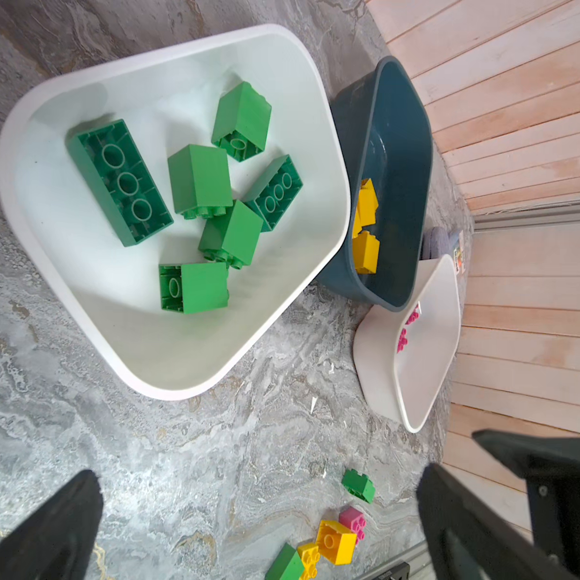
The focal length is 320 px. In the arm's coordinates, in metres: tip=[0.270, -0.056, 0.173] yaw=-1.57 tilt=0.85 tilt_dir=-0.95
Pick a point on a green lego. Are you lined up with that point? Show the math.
Green lego: pixel (243, 113)
Spot straight below the gripper: (84, 381)
Error right in the picture: about 0.100 m
Error up in the picture: about 0.182 m
Picture right, in the arm's axes = (cos(yaw), sin(yaw)) = (cos(-1.57), sin(-1.57)) = (0.001, -1.000)
Picture up, in the arm's axes = (-sin(yaw), cos(yaw)) = (1.000, 0.001)
Move = error right * picture right + error up * picture up = 0.100 * (0.001, -1.000) + 0.182 * (1.000, 0.001) = (0.182, -0.100) m
Target = tip + move = (0.270, -0.056) + (0.182, -0.100) = (0.452, -0.156) m
Length of the move = sqrt(0.182^2 + (-0.100)^2) = 0.208 m
Lined up (within 0.02 m)? 0.208 >= 0.02, so no
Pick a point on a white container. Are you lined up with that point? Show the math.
White container: pixel (166, 351)
Spot straight below the gripper: (84, 381)
Error right in the picture: about 0.047 m
Error up in the picture: about 0.015 m
Picture right, in the arm's axes = (cos(yaw), sin(yaw)) = (cos(-1.57), sin(-1.57)) = (0.001, -1.000)
Picture up, in the arm's axes = (-sin(yaw), cos(yaw)) = (1.000, 0.001)
Move = error right * picture right + error up * picture up = 0.047 * (0.001, -1.000) + 0.015 * (1.000, 0.001) = (0.015, -0.047) m
Target = tip + move = (0.270, -0.056) + (0.015, -0.047) = (0.285, -0.103) m
Length of the move = sqrt(0.015^2 + (-0.047)^2) = 0.049 m
Lined up (within 0.02 m)? 0.049 >= 0.02, so no
